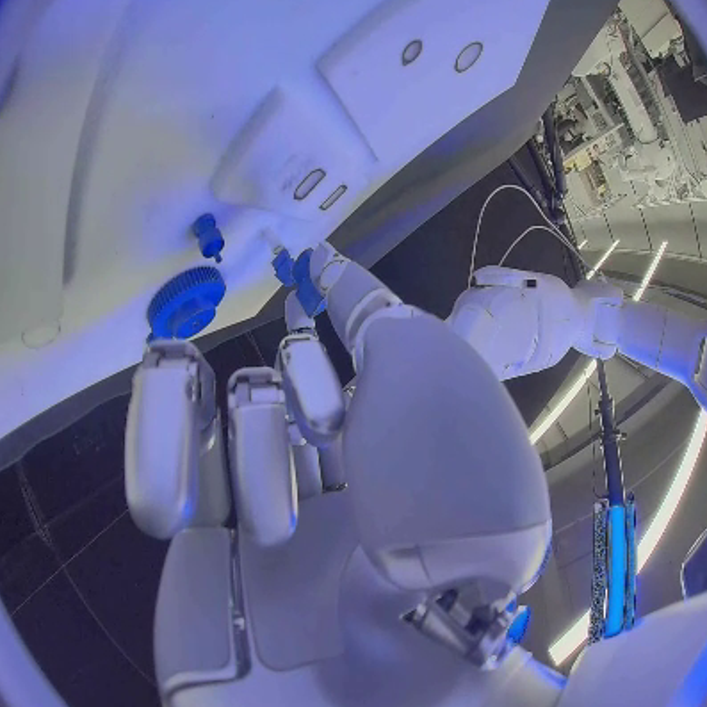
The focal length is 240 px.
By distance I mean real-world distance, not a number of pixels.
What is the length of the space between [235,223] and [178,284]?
0.049 metres

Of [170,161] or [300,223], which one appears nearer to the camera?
[170,161]

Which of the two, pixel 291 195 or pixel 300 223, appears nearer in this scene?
pixel 291 195

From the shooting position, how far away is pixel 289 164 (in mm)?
109

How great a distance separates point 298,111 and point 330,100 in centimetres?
1.7

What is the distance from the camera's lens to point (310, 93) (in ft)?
0.261

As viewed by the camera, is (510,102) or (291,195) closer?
(291,195)

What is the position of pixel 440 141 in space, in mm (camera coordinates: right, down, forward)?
(86, -169, 193)

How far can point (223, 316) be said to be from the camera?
0.787 feet

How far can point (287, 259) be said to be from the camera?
0.688 ft

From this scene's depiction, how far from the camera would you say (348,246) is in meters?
0.338

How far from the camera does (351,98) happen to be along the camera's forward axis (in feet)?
0.295

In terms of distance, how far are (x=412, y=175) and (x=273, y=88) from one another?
216mm

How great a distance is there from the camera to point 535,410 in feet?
3.561

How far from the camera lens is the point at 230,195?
0.099m

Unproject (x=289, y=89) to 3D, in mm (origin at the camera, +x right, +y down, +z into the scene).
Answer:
(-27, -85, 72)

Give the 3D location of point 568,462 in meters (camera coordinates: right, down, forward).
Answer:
(2.770, 1.152, 2.232)

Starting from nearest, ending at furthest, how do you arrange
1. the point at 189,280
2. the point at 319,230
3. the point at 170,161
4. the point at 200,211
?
the point at 170,161 → the point at 200,211 → the point at 189,280 → the point at 319,230

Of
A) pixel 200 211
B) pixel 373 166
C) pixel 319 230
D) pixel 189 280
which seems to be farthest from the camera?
pixel 319 230

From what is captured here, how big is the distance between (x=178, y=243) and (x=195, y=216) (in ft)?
0.057

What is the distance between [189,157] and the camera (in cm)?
7.0

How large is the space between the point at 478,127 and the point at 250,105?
0.258 meters

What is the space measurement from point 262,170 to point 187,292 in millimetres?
82
